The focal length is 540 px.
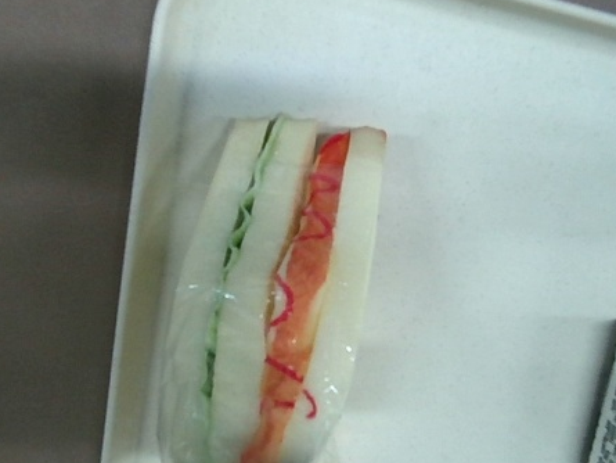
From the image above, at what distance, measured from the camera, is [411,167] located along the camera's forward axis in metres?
0.187

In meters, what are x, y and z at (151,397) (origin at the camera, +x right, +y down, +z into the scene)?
(-0.059, 0.063, 0.203)

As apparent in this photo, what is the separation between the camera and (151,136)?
178 mm

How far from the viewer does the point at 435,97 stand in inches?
7.14

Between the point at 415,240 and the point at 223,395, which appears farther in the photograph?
the point at 415,240

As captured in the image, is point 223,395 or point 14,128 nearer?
point 223,395

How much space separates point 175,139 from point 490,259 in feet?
0.395

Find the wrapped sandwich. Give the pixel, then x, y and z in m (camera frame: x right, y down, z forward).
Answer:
(276, 336), at (-0.007, 0.023, 0.119)

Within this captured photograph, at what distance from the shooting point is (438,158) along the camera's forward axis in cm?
18.7

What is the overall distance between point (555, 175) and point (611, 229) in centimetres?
3.2

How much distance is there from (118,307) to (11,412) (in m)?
0.062

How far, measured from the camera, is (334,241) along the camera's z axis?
0.133 metres

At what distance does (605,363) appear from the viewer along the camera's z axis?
0.212m

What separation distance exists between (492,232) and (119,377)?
0.482ft

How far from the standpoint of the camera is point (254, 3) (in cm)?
17.1

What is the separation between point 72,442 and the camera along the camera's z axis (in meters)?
0.207

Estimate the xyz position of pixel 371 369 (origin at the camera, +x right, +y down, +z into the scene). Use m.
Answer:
(0.025, 0.054, 0.208)

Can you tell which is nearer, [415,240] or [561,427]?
[415,240]
